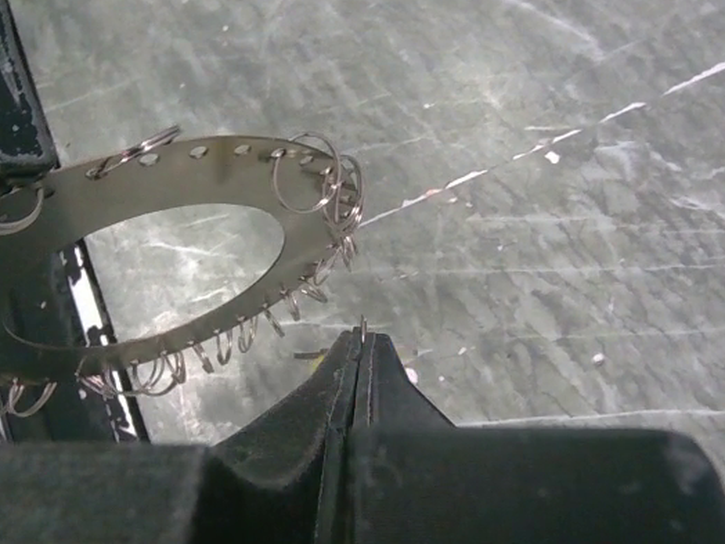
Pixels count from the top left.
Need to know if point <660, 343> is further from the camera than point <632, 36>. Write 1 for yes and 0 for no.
0
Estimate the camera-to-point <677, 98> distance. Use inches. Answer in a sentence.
Point <677, 98> appears at a camera distance of 13.0 in.
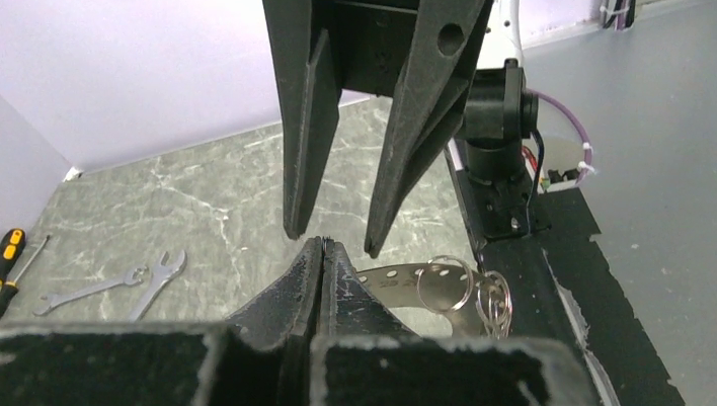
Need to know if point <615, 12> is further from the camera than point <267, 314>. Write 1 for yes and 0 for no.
1
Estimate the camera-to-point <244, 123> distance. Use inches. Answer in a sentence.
Point <244, 123> appears at a camera distance of 31.8 in.
